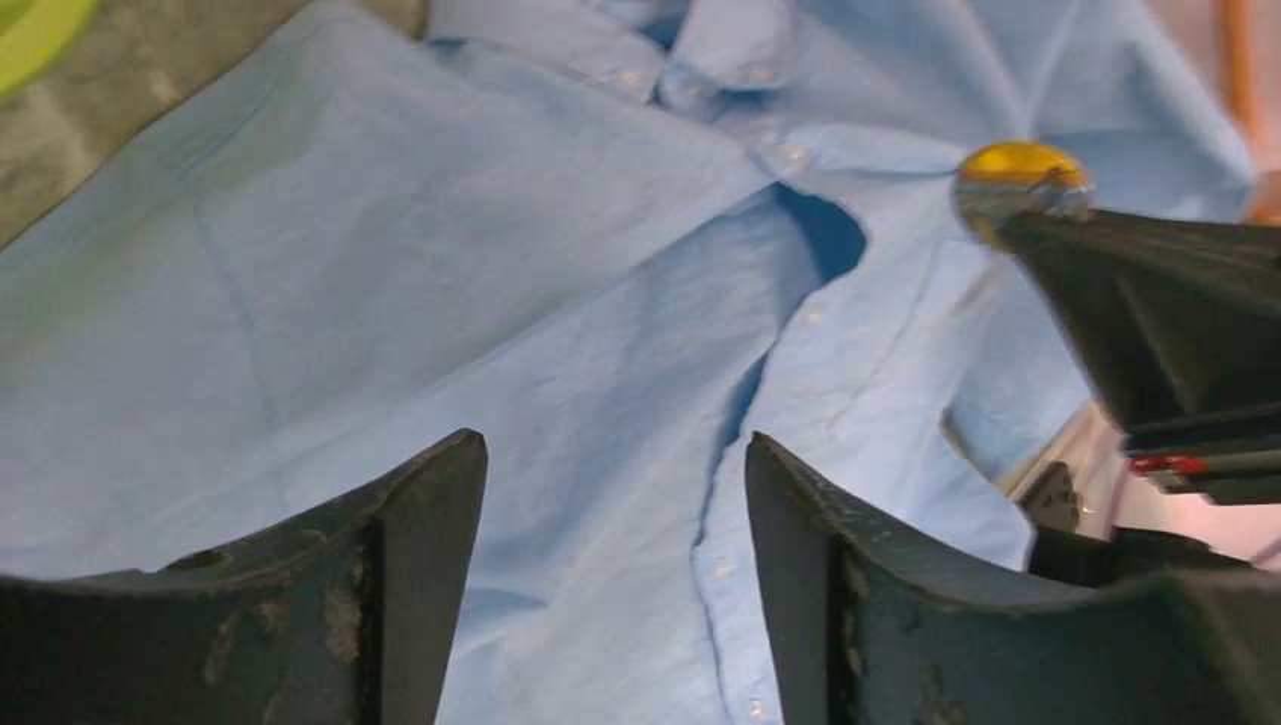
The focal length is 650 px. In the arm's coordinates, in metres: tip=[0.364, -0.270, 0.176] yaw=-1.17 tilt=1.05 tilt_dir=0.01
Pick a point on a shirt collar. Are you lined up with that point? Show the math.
Shirt collar: pixel (580, 37)
Where the gripper would land if lowered vertically: (425, 417)
Gap right in the image ≈ 0.044 m
Gap up in the image ≈ 0.158 m
Image right, in the arm's axes = (cos(yaw), sin(yaw)) = (cos(-1.17), sin(-1.17)) = (0.390, -0.921)
Image up, in the arm's axes = (-sin(yaw), cos(yaw)) = (0.921, 0.390)
Move = gap right × image right + gap up × image up = 0.044 × (0.390, -0.921) + 0.158 × (0.921, 0.390) = (0.163, 0.021) m
Target = tip + move = (0.364, -0.270) + (0.163, 0.021) = (0.527, -0.249) m
Length of the move = √(0.163² + 0.021²) = 0.164 m
Lined up (within 0.02 m)? 0.164 ≥ 0.02, so no
